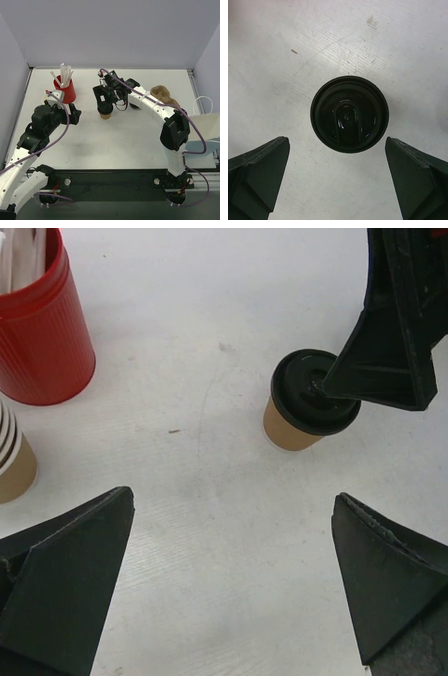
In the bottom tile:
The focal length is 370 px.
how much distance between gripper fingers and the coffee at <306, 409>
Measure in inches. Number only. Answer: 7.7
